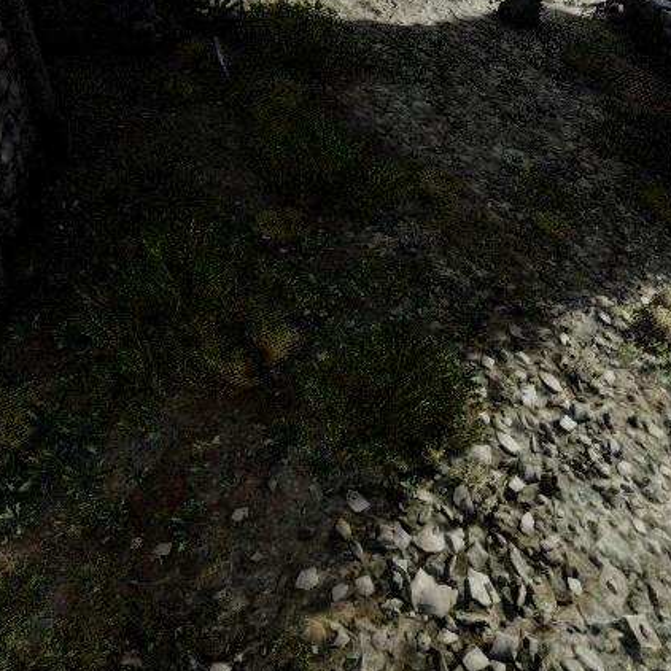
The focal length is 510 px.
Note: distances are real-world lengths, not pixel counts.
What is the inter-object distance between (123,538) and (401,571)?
2.01m

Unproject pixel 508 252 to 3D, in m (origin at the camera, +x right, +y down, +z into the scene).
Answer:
(2.17, -1.03, 6.35)

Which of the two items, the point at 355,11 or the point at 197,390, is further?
the point at 355,11

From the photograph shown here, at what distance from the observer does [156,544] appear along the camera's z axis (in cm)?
363

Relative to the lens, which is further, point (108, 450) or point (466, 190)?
point (466, 190)

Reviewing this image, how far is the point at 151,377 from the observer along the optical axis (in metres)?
4.13

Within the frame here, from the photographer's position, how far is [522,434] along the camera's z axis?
4.57m

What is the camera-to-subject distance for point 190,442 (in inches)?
159

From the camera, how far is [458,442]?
4.24m

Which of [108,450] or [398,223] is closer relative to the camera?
[108,450]

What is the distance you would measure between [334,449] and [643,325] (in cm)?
429

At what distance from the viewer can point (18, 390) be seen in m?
4.36

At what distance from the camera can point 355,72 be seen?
30.4ft

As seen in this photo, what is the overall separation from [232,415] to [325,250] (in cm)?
250

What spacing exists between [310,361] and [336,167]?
3.03m

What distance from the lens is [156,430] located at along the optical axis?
411 cm

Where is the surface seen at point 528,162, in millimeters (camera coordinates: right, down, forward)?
(3163, -2802, 8321)

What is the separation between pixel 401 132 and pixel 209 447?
6.17m

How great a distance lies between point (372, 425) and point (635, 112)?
1015cm

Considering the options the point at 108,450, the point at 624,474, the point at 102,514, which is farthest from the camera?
the point at 624,474

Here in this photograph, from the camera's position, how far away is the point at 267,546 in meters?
3.64

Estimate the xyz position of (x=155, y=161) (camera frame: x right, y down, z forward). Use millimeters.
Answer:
(-2237, -2150, 6437)

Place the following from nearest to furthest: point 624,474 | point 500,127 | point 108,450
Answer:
1. point 108,450
2. point 624,474
3. point 500,127
